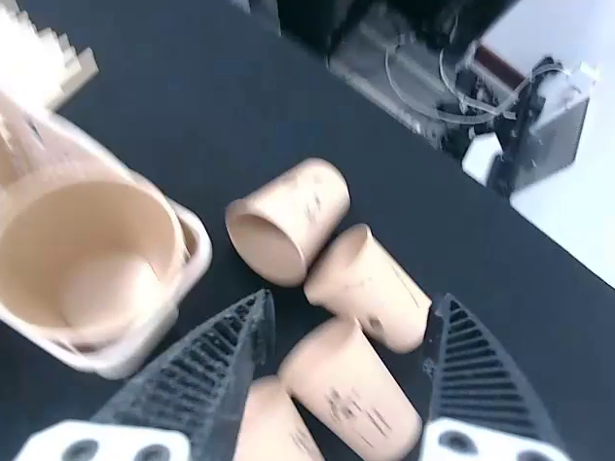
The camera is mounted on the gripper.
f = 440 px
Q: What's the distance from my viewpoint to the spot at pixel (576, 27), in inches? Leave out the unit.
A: 47.4
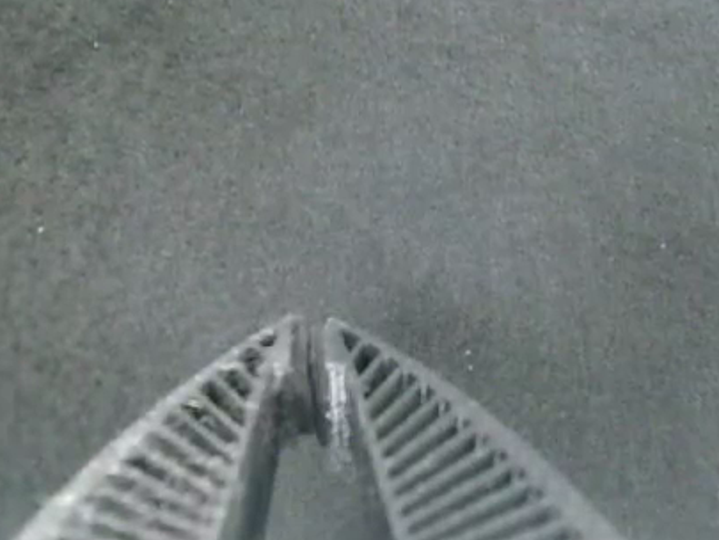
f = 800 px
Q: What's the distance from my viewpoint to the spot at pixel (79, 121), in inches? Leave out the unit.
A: 7.1
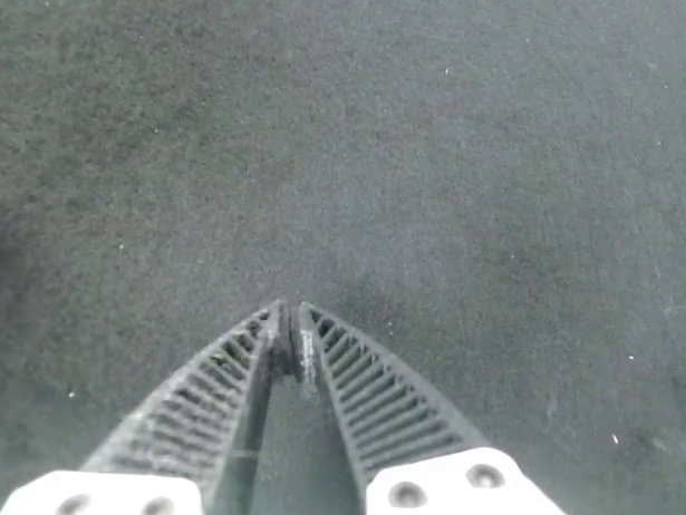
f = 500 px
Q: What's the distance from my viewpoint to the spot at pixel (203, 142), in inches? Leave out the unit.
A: 7.4
